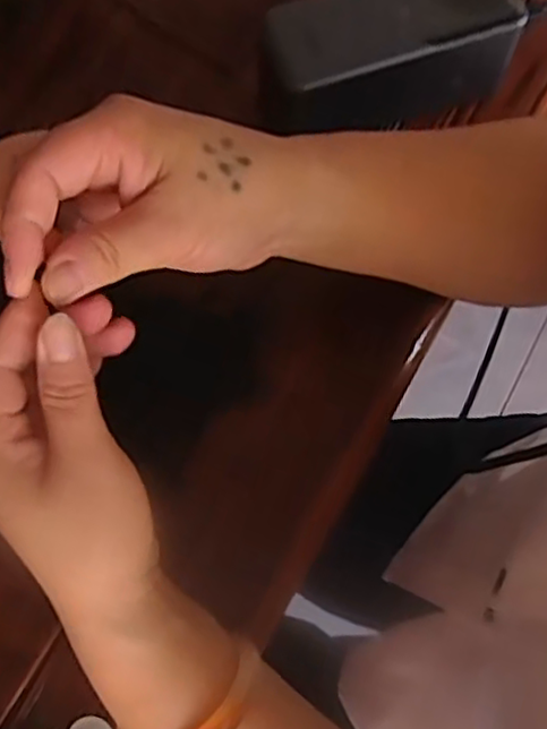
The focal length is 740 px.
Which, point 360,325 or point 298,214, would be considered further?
point 360,325

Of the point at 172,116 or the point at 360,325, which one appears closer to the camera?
the point at 172,116

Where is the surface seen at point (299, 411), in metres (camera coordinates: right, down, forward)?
(0.014, 0.027, 0.403)

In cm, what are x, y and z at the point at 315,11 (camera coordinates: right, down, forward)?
(2.0, -17.3, 40.4)

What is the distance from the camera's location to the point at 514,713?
0.274 m

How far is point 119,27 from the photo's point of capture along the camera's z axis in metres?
0.457

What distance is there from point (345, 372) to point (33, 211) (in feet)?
0.638

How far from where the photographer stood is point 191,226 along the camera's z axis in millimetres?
281

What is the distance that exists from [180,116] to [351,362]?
0.165 m

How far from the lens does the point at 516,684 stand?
10.93 inches

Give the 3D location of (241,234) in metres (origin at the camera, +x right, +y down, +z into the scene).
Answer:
(-0.013, -0.048, 0.293)

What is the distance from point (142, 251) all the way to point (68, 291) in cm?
3.1

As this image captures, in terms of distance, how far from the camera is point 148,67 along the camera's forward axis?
444 mm

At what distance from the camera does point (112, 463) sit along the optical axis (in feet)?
0.859

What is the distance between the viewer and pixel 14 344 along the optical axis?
0.882 feet

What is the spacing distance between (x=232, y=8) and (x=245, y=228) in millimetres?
239

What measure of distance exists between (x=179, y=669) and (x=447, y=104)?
1.088ft

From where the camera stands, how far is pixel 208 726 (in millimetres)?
269

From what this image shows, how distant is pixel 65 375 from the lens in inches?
10.23

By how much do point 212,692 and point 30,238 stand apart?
182 millimetres
